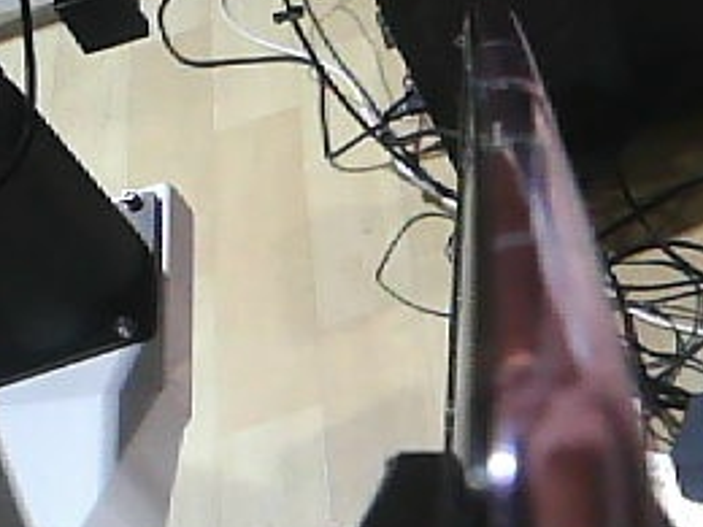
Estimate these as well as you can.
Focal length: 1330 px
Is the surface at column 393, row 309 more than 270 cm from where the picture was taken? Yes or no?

No

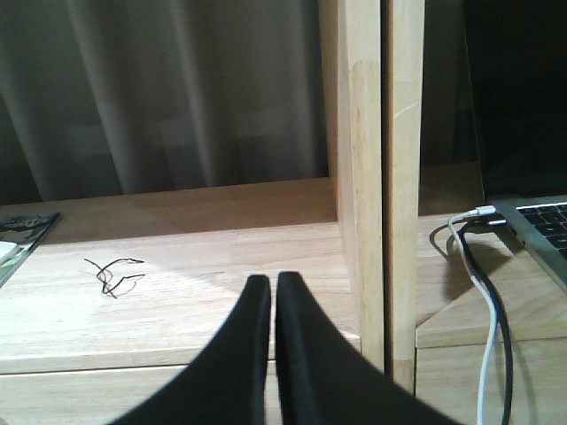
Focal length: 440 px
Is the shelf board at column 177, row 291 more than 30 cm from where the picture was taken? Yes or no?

Yes

